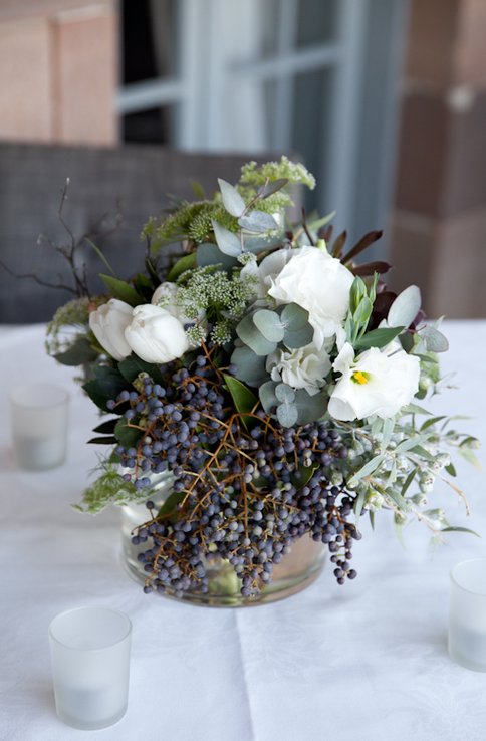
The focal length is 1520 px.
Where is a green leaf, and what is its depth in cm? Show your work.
Pixel: (241, 396)
Endpoints: (225, 374), (251, 419)
Apparent span = √((251 - 225)² + (419 - 374)²) = 52 px
Real span ≈ 3.6 cm
Depth = focal length × real span / apparent span = 1520 × 3.6 / 52 = 105.2 cm
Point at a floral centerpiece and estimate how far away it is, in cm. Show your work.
Pixel: (258, 390)
Endpoints: (198, 200), (339, 582)
Apparent span = √((339 - 198)² + (582 - 200)²) = 407 px
Real span ≈ 28.2 cm
Depth = focal length × real span / apparent span = 1520 × 28.2 / 407 = 105.3 cm
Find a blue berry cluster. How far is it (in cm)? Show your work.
Pixel: (231, 484)
Endpoints: (112, 400), (355, 574)
Apparent span = √((355 - 112)² + (574 - 400)²) = 299 px
Real span ≈ 20.7 cm
Depth = focal length × real span / apparent span = 1520 × 20.7 / 299 = 105.2 cm
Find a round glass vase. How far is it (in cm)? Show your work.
Pixel: (221, 568)
Endpoints: (123, 536), (311, 582)
Apparent span = √((311 - 123)² + (582 - 536)²) = 194 px
Real span ≈ 14.6 cm
Depth = focal length × real span / apparent span = 1520 × 14.6 / 194 = 114.4 cm
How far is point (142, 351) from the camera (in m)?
1.036
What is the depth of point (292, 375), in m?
1.030
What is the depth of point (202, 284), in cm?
104.1
